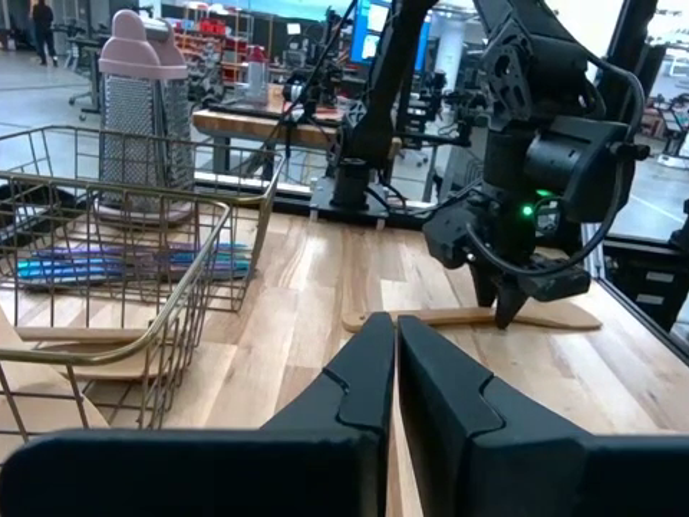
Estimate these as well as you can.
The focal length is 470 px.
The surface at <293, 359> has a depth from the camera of 44.7 centimetres.
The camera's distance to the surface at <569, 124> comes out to 37.0 centimetres.
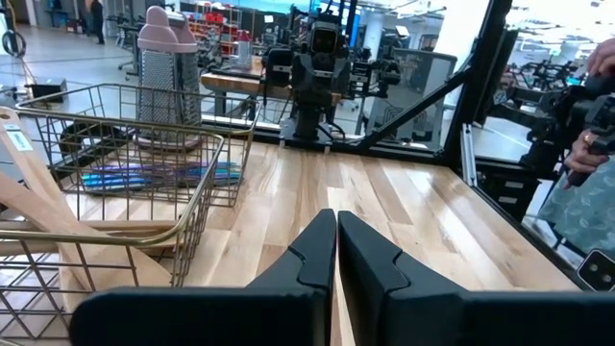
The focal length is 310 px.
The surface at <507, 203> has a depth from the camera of 114.1 centimetres.
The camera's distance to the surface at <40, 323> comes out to 27.2 centimetres.
